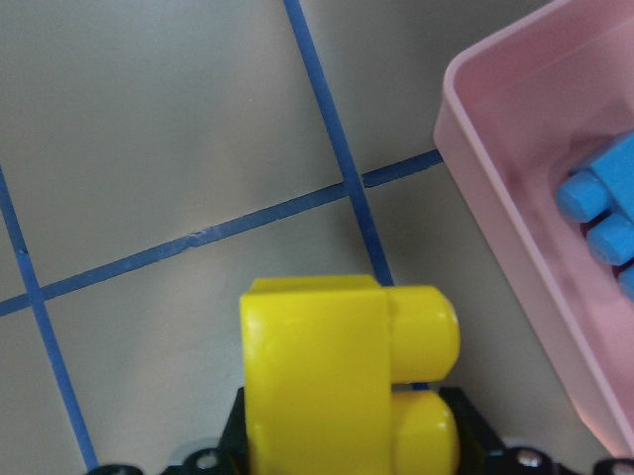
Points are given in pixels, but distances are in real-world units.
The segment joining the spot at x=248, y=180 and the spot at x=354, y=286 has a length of 20.1 centimetres.
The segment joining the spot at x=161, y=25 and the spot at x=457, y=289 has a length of 26.8 centimetres.
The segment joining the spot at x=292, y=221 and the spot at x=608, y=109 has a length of 21.3 centimetres.
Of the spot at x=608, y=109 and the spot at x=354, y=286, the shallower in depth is the spot at x=354, y=286.
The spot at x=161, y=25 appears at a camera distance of 31.3 centimetres.
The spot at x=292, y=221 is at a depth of 31.0 centimetres.
